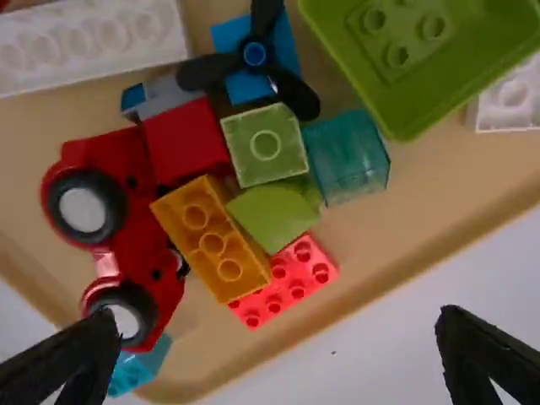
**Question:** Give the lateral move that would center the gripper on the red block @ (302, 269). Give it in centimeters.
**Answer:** 1.3 cm right

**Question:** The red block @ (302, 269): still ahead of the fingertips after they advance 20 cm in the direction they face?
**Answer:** no

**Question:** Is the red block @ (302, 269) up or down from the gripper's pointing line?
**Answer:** down

